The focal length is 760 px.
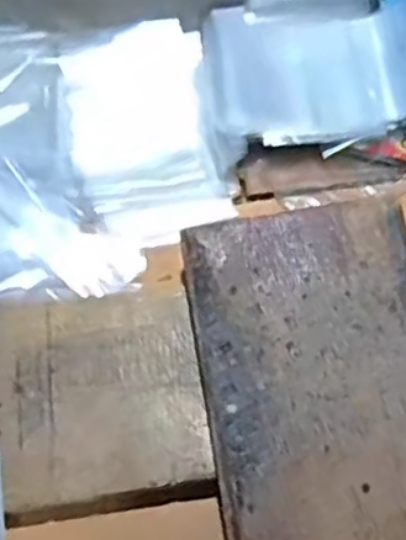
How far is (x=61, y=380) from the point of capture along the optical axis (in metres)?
0.60

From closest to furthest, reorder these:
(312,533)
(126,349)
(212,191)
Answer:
(312,533) → (126,349) → (212,191)

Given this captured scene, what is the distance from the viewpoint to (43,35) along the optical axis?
2.429 ft

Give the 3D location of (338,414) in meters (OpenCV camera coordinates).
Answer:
(0.100, 0.107, 0.543)

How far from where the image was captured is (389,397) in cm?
54.7

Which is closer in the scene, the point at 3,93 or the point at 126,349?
the point at 126,349

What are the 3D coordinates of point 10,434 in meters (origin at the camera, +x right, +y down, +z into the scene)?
(-0.144, 0.125, 0.576)

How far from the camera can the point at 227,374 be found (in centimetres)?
56.3

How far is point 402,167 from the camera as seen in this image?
695 millimetres

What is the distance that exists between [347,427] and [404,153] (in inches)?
11.25

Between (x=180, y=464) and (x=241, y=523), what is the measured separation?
2.76 inches

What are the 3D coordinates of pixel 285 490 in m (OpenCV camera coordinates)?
(0.059, 0.157, 0.524)

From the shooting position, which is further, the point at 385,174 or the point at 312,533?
the point at 385,174

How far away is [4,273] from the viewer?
25.50 inches

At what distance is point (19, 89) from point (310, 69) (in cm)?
26.9

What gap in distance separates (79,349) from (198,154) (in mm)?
216

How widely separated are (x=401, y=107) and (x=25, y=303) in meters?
0.37

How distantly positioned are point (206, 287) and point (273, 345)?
0.07m

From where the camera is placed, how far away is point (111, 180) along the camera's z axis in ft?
2.29

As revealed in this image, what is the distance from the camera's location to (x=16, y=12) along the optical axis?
0.73m

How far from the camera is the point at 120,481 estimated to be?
55.8 cm

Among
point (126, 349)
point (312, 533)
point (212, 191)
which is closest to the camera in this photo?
point (312, 533)
